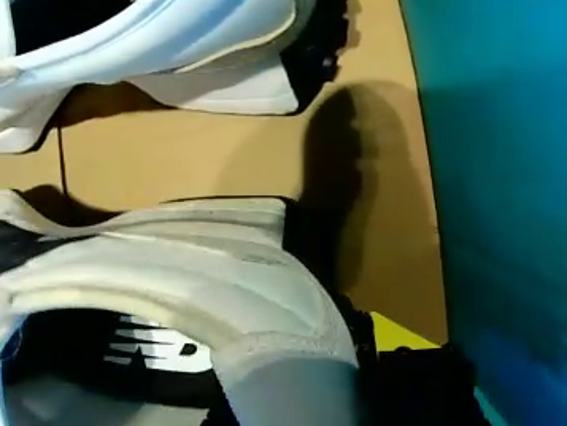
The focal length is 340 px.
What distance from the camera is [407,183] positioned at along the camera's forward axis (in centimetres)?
15.3

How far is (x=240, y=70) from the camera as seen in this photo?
12.1 centimetres

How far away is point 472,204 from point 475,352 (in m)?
0.07

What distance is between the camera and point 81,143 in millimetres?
170

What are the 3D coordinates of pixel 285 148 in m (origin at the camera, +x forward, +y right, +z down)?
(0.157, 0.000, -0.030)

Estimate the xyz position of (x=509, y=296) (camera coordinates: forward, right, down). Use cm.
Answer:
(9.3, 7.5, 3.0)

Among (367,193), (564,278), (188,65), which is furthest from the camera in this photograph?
(367,193)

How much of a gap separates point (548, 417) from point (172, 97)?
19.6cm

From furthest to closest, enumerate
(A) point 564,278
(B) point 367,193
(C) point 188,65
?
(B) point 367,193, (C) point 188,65, (A) point 564,278

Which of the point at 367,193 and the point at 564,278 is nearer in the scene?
the point at 564,278

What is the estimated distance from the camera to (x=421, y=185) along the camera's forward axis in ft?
0.50

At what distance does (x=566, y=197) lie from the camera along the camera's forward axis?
0.190ft

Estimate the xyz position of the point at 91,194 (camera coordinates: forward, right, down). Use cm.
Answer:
(17.2, -11.3, -0.9)

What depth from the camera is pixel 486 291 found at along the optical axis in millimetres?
110

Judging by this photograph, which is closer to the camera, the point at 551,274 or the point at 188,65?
the point at 551,274

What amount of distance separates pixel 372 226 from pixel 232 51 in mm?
103

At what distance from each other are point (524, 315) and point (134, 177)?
0.608 feet

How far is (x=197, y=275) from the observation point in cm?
8.5

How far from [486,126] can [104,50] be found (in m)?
0.12

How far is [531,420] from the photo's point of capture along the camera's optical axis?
7.6 centimetres

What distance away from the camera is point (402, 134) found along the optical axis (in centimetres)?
15.0

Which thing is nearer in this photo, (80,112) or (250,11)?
(250,11)

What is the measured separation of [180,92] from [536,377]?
0.585 feet
